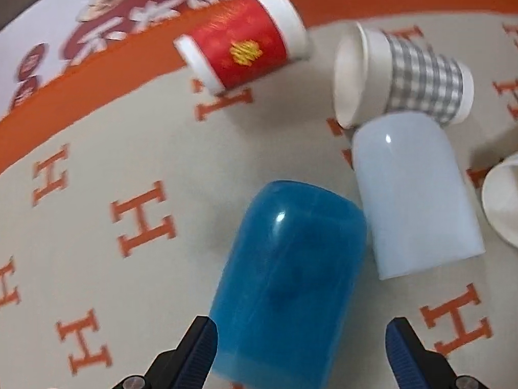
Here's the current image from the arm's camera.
Seen from the camera, does reaching the blue cup at (283,294) from its left put the hand between the grey checked paper cup at (382,72) and the blue cup at (283,294)?

No

In standard pixel coordinates, does the white plastic cup at (422,222) have a smaller x-coordinate than the red paper cup at (258,33)?

No

To centre the white plastic cup at (422,222) by extending the frame, which side should I extend, left or right?

Right

If a reach ended at the grey checked paper cup at (382,72) instead of the red paper cup at (258,33), which way must the arm go to fix it, right or left?

Left

